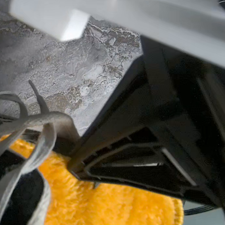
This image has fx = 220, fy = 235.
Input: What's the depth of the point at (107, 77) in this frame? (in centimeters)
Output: About 31.8 centimeters
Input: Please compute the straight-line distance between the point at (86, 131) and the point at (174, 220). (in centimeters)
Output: About 10.1 centimeters
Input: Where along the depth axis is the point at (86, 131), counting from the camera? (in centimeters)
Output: About 14.1 centimeters
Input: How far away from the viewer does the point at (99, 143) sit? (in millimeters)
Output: About 126 millimeters
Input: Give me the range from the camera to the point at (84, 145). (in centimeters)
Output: About 13.9 centimeters
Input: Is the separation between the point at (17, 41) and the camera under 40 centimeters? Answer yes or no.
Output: Yes
